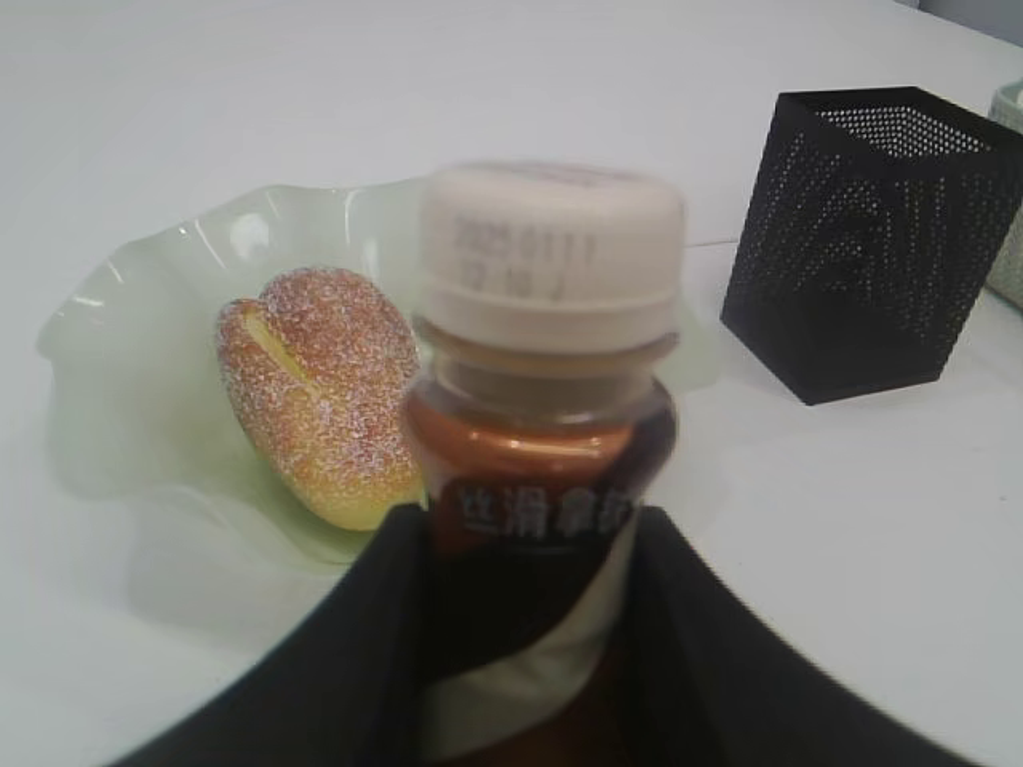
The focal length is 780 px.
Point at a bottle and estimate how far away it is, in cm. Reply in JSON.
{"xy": [537, 414], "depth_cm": 9.4}
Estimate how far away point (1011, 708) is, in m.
0.22
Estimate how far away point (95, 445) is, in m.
0.22
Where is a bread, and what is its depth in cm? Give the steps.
Pixel: (317, 355)
Edge pixels: (253, 443), (415, 352)
Apparent span = sqrt((415 - 253)^2 + (443 - 352)^2) = 186 px
Real span ≈ 5.7 cm
Depth = focal length * real span / apparent span = 780 * 5.7 / 186 = 23.9 cm
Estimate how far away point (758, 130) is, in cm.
60.0
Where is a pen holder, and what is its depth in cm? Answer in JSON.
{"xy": [889, 190], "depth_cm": 27.6}
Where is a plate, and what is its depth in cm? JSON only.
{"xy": [144, 427], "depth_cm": 24.1}
